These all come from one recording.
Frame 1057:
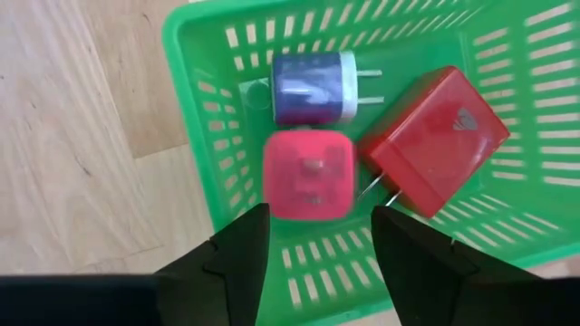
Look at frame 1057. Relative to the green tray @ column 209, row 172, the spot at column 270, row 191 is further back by 22 millimetres.
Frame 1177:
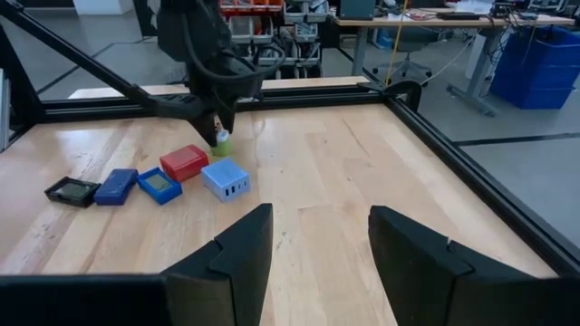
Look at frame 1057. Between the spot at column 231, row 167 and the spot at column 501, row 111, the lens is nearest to the spot at column 231, row 167.
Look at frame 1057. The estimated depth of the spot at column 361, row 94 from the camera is 151 millimetres.
